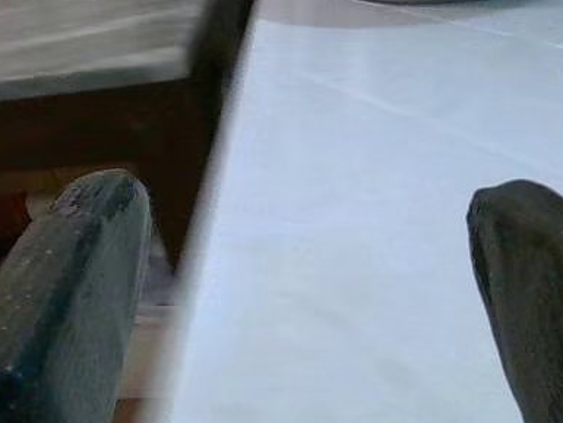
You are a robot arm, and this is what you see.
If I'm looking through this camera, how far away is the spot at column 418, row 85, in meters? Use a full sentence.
The estimated depth of the spot at column 418, row 85 from the camera is 0.307 m.
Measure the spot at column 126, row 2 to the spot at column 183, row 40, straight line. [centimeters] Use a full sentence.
The actual distance between the spot at column 126, row 2 and the spot at column 183, row 40 is close to 12.7 cm.
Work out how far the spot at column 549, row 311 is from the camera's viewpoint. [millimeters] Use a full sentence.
From the lens, the spot at column 549, row 311 is about 77 mm away.
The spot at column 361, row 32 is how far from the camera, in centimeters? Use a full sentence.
The spot at column 361, row 32 is at a depth of 38.2 cm.
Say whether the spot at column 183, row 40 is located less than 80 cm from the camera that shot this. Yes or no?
Yes
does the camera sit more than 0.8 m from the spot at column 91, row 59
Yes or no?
No
